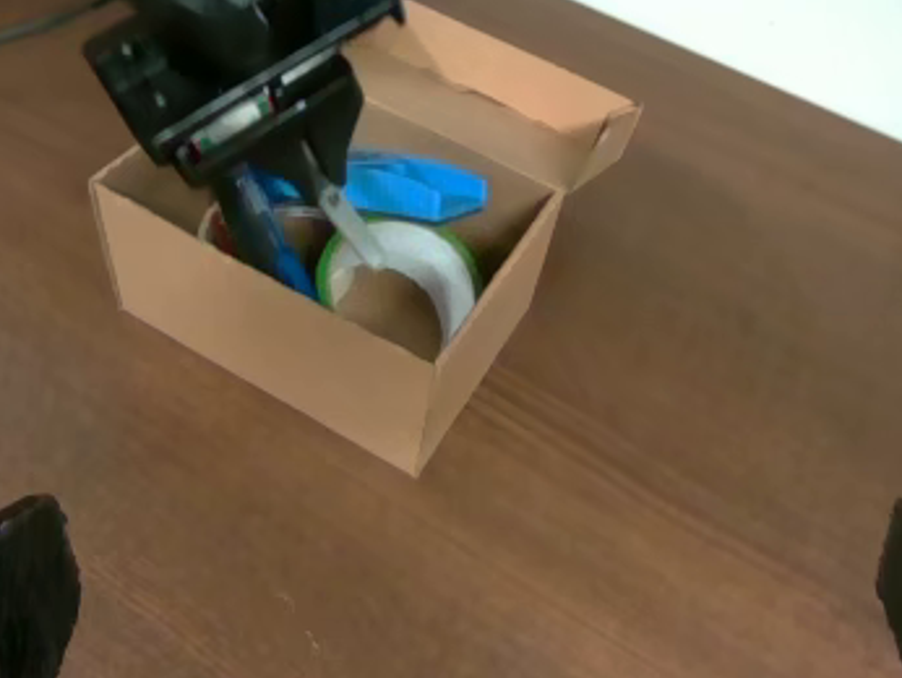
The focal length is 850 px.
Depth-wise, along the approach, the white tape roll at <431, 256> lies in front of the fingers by 13.4 inches.
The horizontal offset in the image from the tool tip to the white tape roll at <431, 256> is 1.2 inches left.
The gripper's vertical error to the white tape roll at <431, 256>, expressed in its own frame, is 5.3 inches down.
